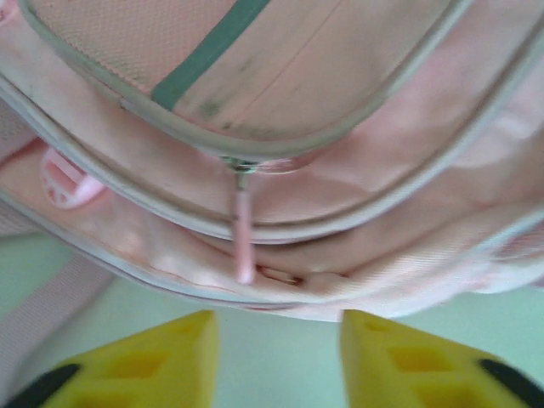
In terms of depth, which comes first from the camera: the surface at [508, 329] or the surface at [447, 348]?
surface at [447, 348]
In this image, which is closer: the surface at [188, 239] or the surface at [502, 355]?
surface at [188, 239]
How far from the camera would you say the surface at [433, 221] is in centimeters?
12.2
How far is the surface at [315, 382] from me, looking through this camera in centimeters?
17.3
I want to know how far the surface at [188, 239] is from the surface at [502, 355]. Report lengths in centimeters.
18.4
